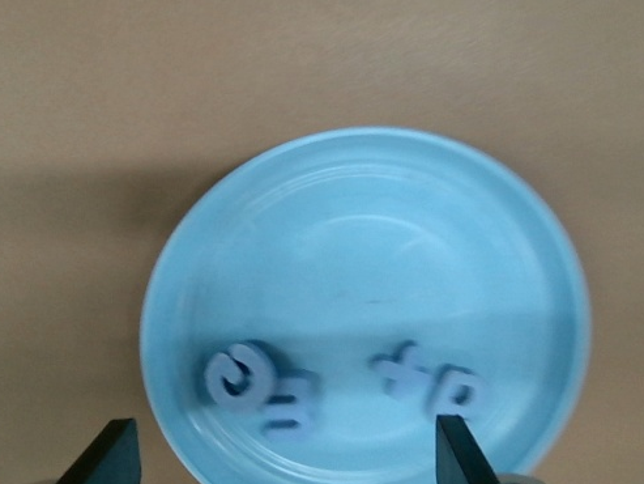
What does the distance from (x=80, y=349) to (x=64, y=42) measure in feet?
0.458

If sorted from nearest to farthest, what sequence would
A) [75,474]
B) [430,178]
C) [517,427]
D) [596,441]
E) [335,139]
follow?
[75,474], [335,139], [430,178], [517,427], [596,441]

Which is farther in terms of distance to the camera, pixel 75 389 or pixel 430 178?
pixel 75 389

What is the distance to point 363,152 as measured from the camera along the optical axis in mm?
214

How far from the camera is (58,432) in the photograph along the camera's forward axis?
0.822 feet

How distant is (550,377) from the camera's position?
237 millimetres

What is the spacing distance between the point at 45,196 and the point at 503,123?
0.209 m

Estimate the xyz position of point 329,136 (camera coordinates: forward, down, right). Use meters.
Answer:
(0.201, -0.042, 0.003)

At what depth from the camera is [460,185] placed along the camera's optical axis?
22.1cm

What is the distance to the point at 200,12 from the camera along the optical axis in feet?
0.695

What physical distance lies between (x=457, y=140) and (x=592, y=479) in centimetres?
19.9

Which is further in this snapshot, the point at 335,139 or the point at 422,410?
the point at 422,410

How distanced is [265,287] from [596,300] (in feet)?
0.534

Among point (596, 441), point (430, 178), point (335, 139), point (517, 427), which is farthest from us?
point (596, 441)

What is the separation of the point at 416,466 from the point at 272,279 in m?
0.122

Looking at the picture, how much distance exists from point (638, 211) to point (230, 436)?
0.224 metres

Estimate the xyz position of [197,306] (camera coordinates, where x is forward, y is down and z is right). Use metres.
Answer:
(0.230, 0.029, -0.056)

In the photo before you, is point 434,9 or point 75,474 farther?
point 434,9

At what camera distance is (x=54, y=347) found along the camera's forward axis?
0.790ft

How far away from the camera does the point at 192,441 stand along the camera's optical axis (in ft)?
0.769

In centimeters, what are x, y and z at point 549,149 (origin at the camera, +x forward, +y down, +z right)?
(23.2, -4.2, 10.5)

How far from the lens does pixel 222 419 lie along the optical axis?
0.799 ft

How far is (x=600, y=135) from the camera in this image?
0.232 meters
